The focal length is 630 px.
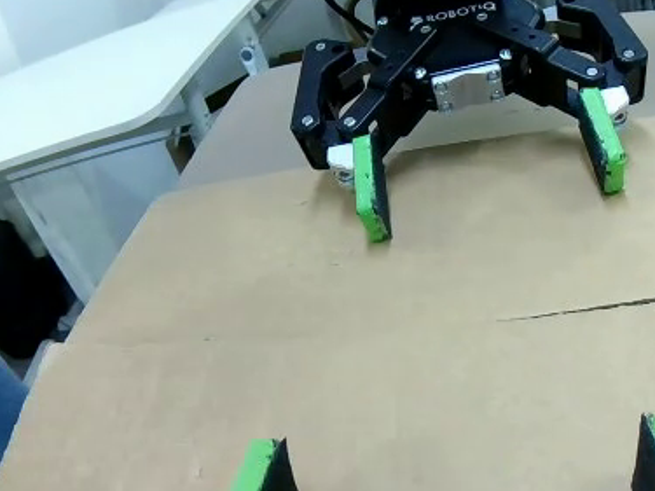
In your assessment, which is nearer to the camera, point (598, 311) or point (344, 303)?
point (598, 311)

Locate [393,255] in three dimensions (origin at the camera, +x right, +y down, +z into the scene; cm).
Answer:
(2.5, 0.4, 23.5)

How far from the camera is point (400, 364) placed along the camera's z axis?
18.2 cm

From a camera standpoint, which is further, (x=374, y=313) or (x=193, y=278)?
(x=193, y=278)

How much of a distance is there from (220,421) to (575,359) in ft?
0.344

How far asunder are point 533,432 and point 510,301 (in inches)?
2.28

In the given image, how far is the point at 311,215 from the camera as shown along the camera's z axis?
0.894ft

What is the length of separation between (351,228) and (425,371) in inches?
3.65

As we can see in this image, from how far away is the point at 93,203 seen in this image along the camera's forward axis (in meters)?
1.665

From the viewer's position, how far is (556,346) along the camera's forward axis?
0.169 metres

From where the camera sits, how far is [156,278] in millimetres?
264

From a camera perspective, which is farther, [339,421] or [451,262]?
[451,262]

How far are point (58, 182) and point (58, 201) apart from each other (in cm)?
5.8

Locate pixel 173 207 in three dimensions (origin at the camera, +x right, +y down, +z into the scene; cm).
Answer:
(-7.8, -1.9, 31.4)

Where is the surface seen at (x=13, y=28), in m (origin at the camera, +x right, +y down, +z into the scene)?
(-0.846, -0.563, 1.477)

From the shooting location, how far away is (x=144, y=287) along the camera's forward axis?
0.262 meters

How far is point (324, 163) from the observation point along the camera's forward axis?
0.265 metres

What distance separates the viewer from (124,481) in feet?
0.572

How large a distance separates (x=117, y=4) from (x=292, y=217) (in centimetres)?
189.1

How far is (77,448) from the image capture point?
7.53 inches

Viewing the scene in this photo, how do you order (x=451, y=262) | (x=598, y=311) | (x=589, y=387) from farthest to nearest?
(x=451, y=262) → (x=598, y=311) → (x=589, y=387)

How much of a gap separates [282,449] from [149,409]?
7.8 cm

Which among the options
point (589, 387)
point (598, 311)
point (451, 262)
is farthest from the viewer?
point (451, 262)
